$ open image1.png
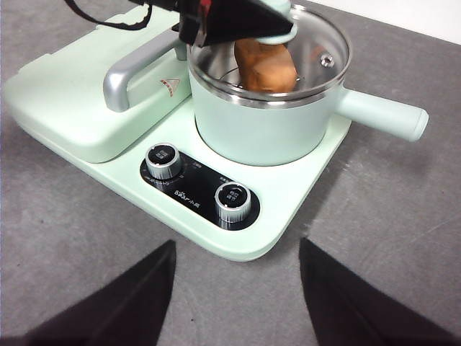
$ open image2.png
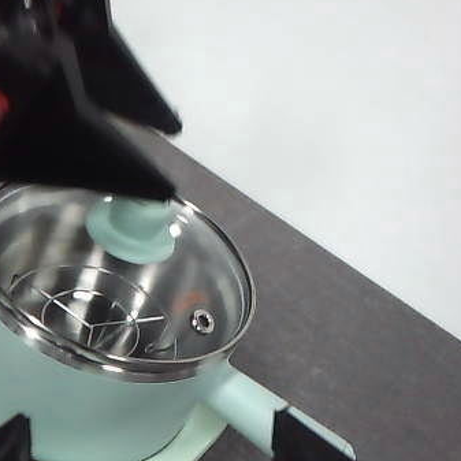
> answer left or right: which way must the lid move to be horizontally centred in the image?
right
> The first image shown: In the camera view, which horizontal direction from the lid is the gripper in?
left
